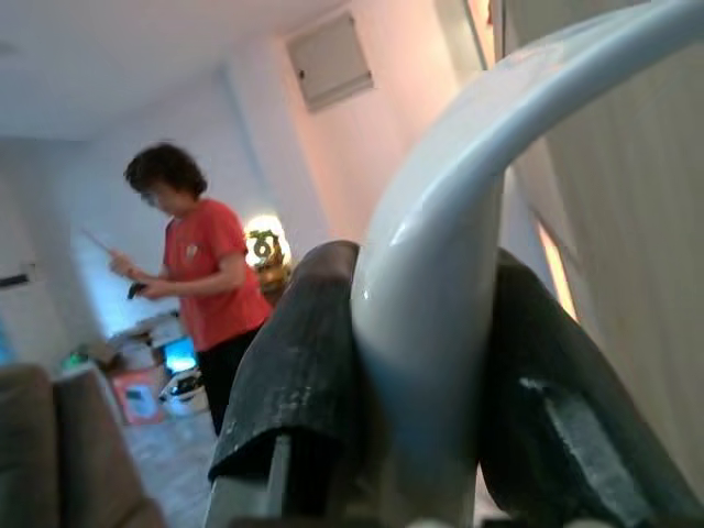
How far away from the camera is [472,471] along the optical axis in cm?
7.0

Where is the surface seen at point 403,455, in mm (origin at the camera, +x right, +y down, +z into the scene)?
(7, 29, 65)

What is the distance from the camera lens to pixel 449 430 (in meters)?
0.06

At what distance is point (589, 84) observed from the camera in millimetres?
71

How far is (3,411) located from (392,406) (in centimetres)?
116.5

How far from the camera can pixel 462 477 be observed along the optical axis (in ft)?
0.23

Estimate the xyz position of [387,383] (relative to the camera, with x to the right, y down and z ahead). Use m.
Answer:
(0.005, 0.017, 0.061)

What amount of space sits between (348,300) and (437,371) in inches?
0.65

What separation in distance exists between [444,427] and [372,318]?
0.76 inches

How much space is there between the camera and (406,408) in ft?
0.20

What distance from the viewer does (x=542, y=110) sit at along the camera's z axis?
2.81 inches

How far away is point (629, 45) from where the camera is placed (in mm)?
69

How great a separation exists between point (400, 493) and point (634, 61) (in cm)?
7.5

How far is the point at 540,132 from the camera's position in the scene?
0.07 m

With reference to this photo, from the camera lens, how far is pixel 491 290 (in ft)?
0.20

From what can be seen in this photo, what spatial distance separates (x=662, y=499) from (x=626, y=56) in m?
0.07

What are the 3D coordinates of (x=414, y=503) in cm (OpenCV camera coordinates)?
(0.9, 3.8, 6.7)

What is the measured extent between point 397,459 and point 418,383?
13 millimetres
